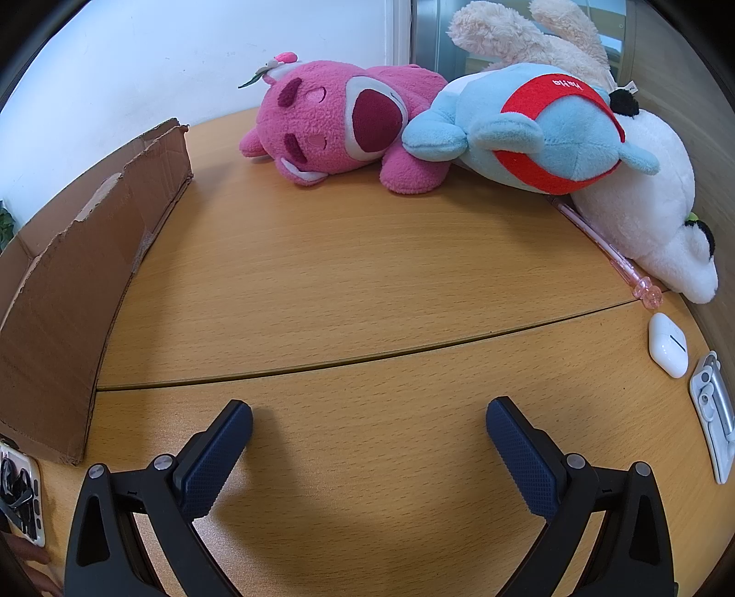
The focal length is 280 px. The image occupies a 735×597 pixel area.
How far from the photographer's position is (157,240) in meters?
0.218

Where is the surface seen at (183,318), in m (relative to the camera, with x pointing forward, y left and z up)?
(0.161, 0.124, 0.000)

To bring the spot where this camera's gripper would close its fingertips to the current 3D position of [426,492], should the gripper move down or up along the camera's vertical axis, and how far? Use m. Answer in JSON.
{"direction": "down", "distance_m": 0.041}

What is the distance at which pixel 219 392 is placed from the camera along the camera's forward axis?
13.3cm

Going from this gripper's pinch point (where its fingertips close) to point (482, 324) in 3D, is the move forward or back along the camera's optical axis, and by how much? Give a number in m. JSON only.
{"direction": "forward", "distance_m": 0.029}

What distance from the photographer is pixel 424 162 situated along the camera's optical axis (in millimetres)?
213

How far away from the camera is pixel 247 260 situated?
0.193 meters

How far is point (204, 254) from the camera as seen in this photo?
0.197 meters

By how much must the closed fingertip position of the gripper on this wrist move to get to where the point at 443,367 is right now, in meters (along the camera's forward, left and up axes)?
(0.014, -0.038, 0.011)

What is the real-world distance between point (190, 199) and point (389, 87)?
246 mm

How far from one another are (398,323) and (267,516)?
4.83 inches

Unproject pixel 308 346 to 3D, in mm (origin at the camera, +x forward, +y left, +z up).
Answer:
(152, 33, -15)

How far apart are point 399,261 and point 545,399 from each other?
0.419ft

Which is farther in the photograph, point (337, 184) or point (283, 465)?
point (337, 184)

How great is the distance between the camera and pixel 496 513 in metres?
0.095

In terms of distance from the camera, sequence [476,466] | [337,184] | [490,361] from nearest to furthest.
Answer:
[476,466]
[490,361]
[337,184]

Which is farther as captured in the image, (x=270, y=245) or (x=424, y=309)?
(x=270, y=245)

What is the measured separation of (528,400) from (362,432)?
0.089 meters

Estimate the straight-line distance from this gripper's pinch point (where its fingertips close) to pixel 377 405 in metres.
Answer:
0.007

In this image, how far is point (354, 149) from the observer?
215 millimetres

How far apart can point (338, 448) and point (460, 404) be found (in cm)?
6.3

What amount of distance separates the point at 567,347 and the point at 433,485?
4.65 inches

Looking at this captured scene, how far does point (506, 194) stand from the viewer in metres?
0.254

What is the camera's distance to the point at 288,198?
0.244 m

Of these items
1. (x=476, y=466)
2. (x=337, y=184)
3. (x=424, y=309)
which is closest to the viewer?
(x=476, y=466)

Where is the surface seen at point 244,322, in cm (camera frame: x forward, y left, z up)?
(16.0, 7.5, -0.3)
